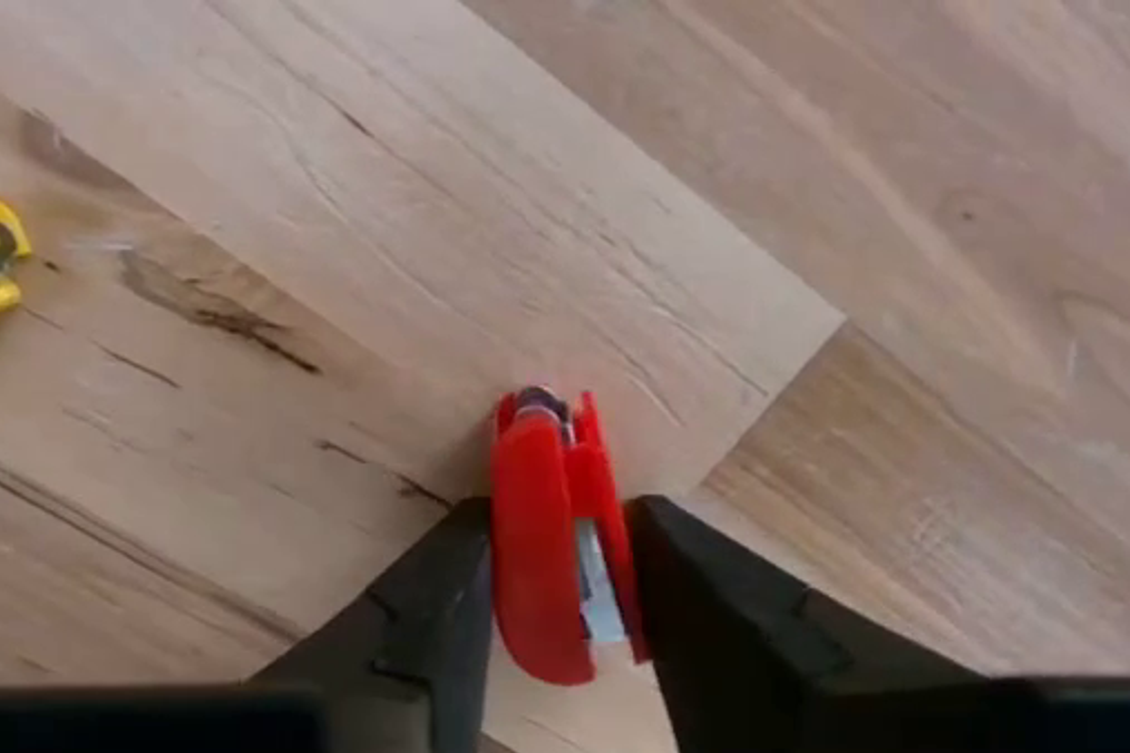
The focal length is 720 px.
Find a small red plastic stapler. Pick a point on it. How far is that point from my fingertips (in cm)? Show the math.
Where the fingertips would meet: pixel (574, 525), depth ≈ 10.9 cm
Small red plastic stapler: pixel (553, 535), depth ≈ 8.8 cm
Forward = object depth − fingertip depth = 8.8 − 10.9 = -2.1 cm
Right of the fingertips ≈ -0.5 cm
Down from the fingertips ≈ -0.2 cm
Straight-line distance = √(forward² + right² + down²) = √((-2.1)² + (-0.5)² + (-0.2)²) = 2.2 cm
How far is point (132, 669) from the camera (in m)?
0.124
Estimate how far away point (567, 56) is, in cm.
9.3
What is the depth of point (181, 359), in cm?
10.7
